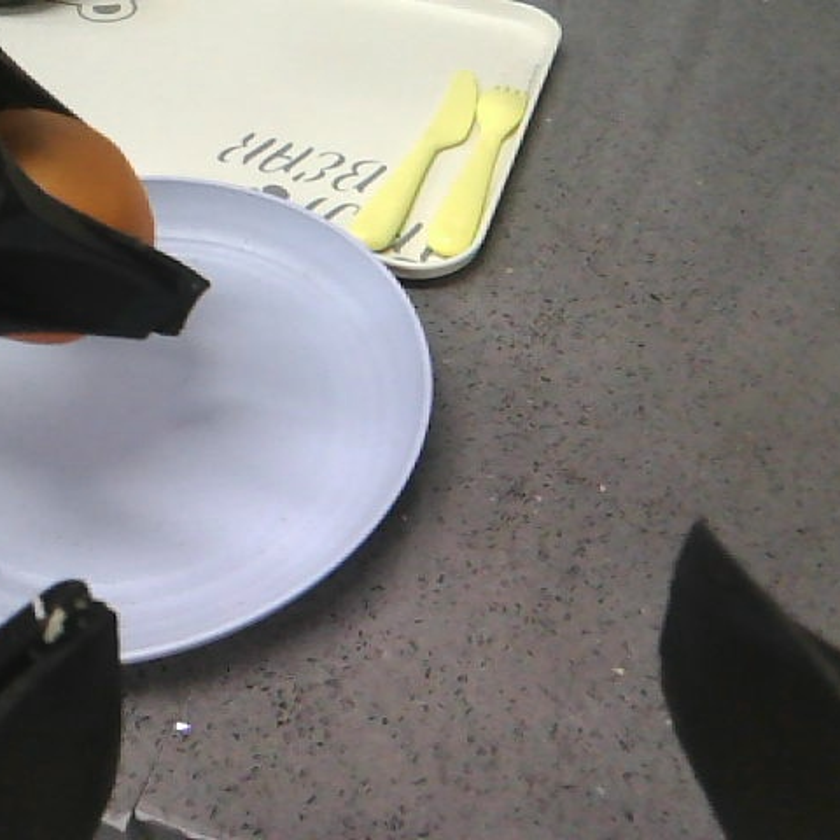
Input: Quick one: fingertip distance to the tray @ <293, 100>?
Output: Estimated at 41.6 centimetres.
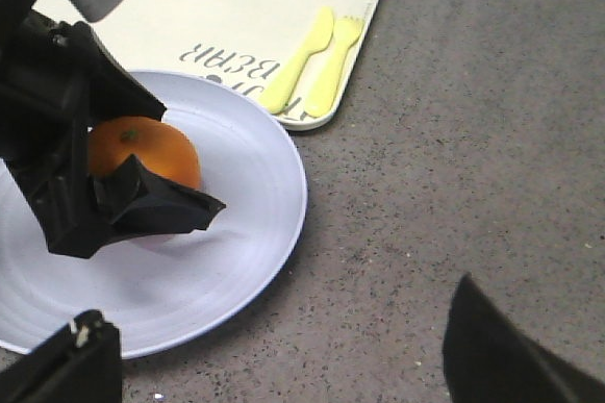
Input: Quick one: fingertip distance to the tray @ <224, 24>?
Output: Estimated at 41.6 centimetres.
